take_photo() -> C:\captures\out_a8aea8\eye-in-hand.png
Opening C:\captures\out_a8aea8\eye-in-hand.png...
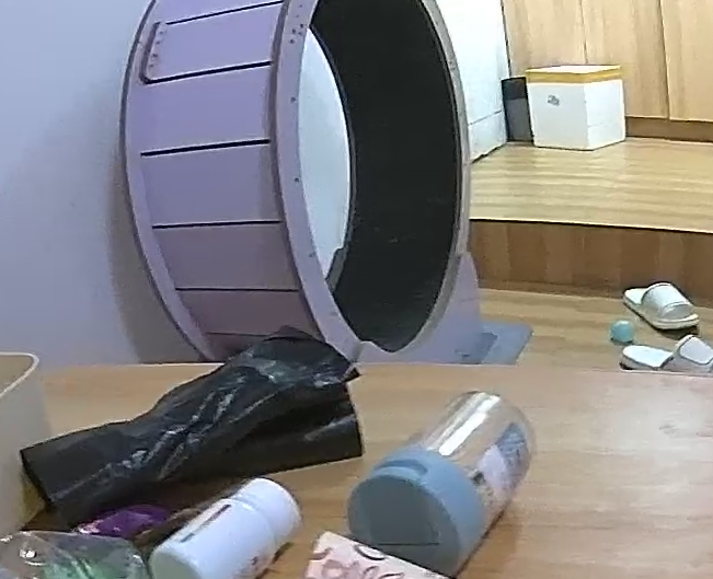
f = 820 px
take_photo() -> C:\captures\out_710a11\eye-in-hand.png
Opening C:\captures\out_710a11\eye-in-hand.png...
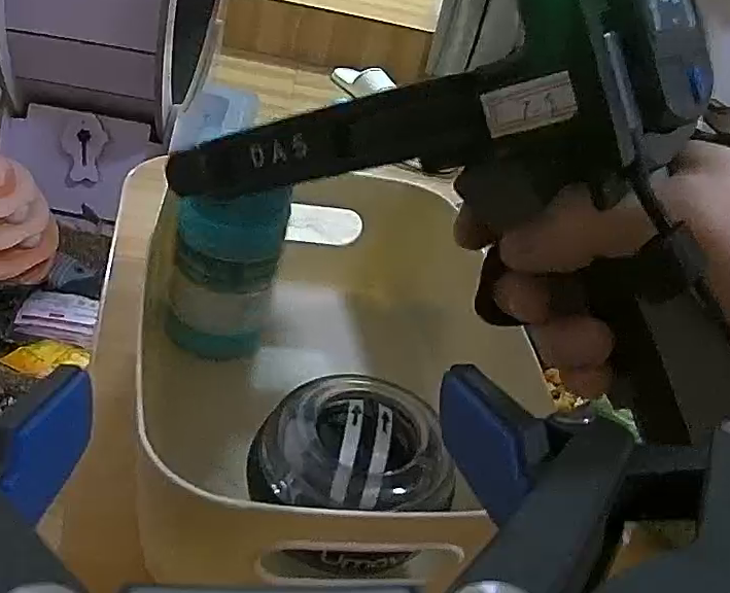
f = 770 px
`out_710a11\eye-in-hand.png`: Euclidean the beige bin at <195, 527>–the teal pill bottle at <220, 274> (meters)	0.13
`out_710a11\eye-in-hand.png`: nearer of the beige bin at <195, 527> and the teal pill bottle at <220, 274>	beige bin
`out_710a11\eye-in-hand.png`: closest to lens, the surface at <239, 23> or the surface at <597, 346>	surface at <597, 346>
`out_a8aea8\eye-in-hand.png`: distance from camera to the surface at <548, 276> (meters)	2.11
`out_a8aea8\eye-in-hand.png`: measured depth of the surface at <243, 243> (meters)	1.15
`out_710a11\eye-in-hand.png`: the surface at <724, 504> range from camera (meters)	0.08
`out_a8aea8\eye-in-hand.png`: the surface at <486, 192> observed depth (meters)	2.46
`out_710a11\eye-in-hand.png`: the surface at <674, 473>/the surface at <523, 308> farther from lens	surface at <523, 308>
